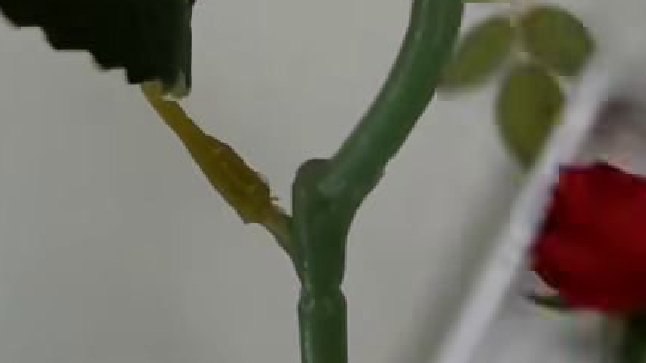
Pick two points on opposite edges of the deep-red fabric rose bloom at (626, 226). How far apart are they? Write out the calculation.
Real size ≈ 6.3 cm
Opposite edges: (608, 311), (638, 177)
Apparent size = √((638 - 608)² + (311 - 177)²) = 137 px
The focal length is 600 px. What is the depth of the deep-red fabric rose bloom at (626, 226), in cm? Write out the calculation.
Depth = focal length × real size / apparent size = 600 × 6.3 / 137 = 27.6 cm
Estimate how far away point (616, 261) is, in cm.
26.6
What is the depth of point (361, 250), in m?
0.39
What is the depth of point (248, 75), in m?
0.43
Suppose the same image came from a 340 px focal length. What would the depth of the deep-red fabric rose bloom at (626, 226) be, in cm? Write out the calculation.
Depth = focal length × real size / apparent size = 340 × 6.3 / 137 = 15.6 cm
